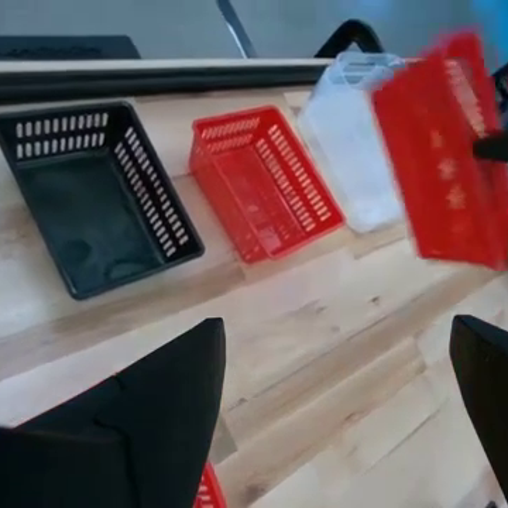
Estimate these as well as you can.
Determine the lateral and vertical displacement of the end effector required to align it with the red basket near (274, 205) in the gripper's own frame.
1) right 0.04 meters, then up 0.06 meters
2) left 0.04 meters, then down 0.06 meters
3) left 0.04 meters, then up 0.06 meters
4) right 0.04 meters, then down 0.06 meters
2
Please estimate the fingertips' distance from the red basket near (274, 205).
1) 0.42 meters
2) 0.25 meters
1
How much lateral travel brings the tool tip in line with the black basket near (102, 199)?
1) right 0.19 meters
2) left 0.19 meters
2
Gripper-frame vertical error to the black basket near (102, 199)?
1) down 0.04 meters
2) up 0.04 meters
1
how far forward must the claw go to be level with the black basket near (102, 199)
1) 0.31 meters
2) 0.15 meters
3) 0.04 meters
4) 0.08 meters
1
